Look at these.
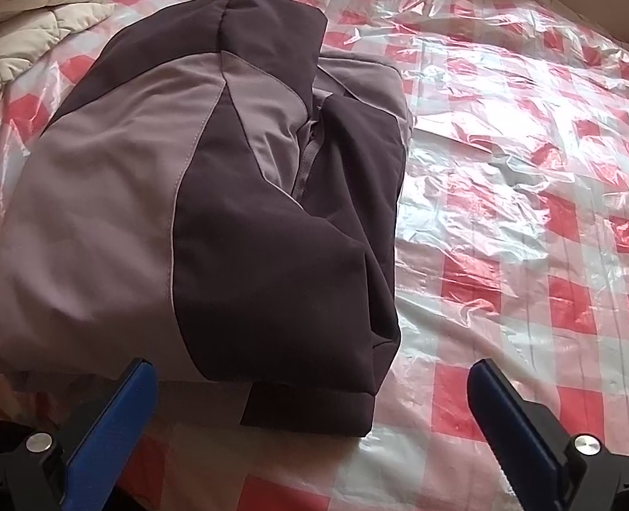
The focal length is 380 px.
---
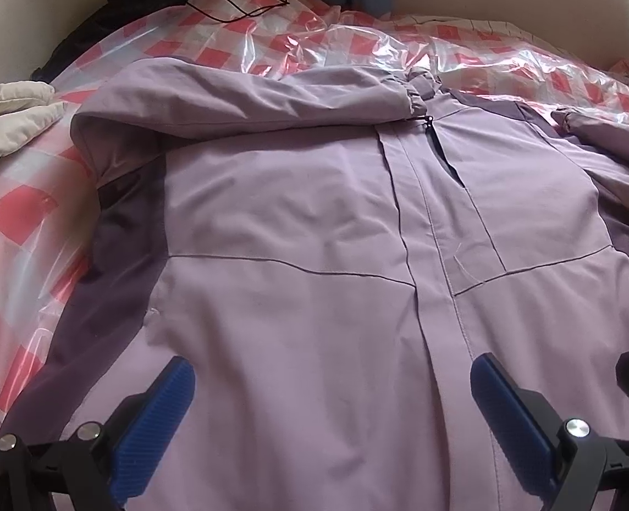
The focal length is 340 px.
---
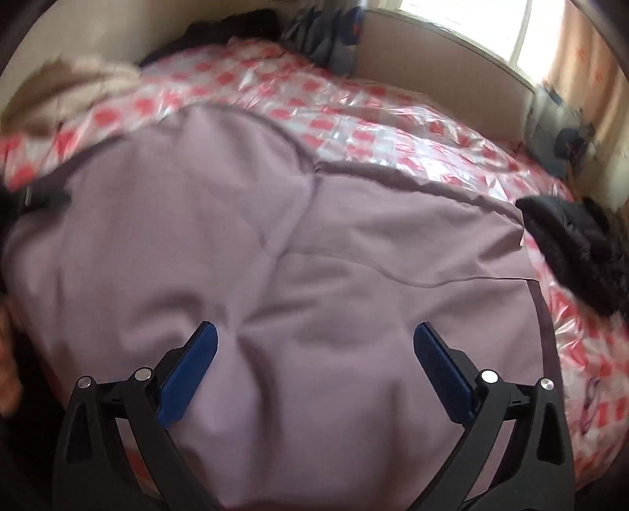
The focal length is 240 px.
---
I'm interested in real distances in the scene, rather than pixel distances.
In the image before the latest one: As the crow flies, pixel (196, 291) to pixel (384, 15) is 87.7 centimetres.
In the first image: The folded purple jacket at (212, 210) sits 15.5 centimetres from the camera.
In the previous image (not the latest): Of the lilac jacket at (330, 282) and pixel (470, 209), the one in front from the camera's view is the lilac jacket at (330, 282).
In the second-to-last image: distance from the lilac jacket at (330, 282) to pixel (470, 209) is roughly 14.1 centimetres
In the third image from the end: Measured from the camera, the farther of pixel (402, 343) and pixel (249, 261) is pixel (402, 343).
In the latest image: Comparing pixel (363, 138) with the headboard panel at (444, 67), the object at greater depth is the headboard panel at (444, 67).
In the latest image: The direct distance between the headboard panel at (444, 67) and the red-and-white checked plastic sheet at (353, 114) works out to 64.3 centimetres.
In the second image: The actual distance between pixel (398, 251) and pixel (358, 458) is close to 13.7 centimetres.
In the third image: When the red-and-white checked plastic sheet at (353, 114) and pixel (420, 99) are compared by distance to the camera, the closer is the red-and-white checked plastic sheet at (353, 114).
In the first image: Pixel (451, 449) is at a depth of 22.5 centimetres.
